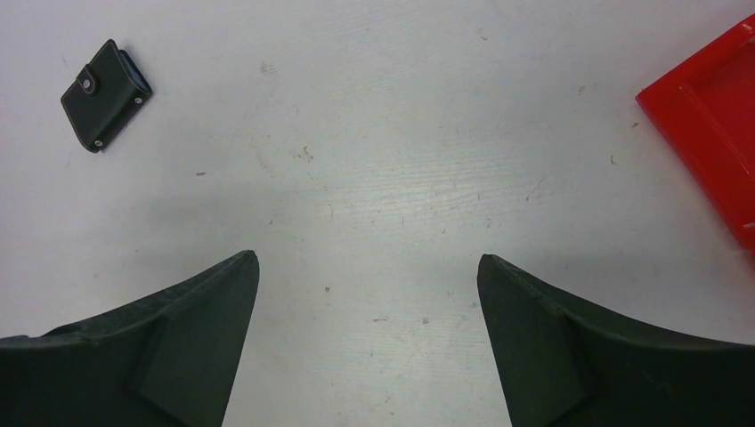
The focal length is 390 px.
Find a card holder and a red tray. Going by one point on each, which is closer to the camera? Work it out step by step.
Card holder: pixel (106, 97), depth ≈ 42.4 cm
Red tray: pixel (698, 101), depth ≈ 23.3 cm
Comparison: 23.3 < 42.4
Closer to the camera: red tray
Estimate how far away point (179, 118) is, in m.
0.417
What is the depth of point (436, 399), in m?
0.326
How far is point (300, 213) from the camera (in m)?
0.369
